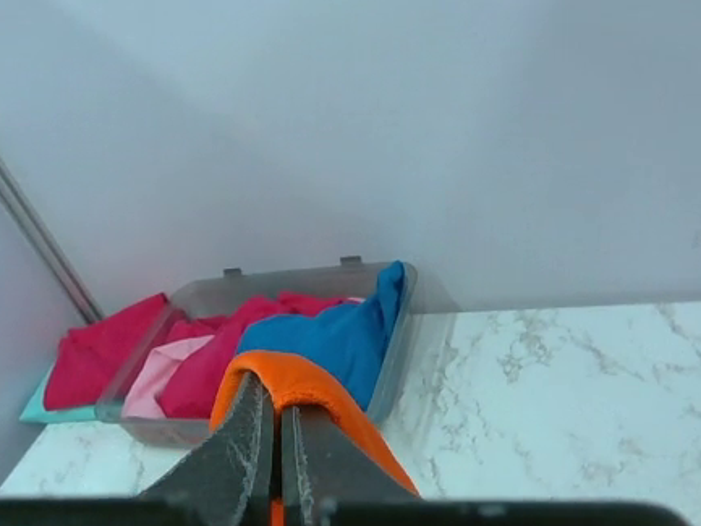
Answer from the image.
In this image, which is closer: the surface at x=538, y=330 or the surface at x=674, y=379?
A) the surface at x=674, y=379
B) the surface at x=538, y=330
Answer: A) the surface at x=674, y=379
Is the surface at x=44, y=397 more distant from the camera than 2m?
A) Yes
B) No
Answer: B) No
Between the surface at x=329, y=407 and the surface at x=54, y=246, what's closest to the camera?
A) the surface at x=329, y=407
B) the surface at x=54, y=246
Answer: A) the surface at x=329, y=407
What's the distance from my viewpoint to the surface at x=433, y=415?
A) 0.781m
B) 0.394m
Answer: A) 0.781m
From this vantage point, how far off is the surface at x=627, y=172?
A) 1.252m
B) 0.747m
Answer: B) 0.747m
